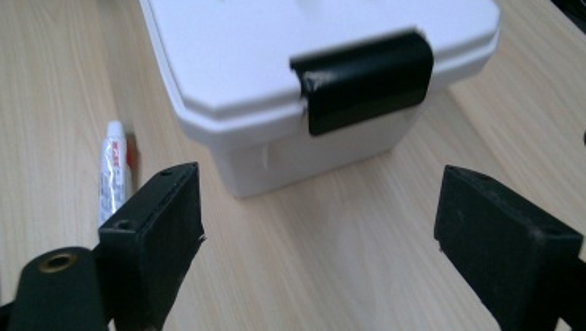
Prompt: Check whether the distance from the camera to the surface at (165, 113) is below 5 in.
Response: nope

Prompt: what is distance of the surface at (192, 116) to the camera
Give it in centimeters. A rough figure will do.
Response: 15 cm

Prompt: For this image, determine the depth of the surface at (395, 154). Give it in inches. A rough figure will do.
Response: 12 in

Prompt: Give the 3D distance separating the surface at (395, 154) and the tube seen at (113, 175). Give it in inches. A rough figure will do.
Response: 9 in

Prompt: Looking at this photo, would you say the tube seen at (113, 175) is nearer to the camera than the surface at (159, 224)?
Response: nope

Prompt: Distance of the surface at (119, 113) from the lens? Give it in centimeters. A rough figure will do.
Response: 30 cm

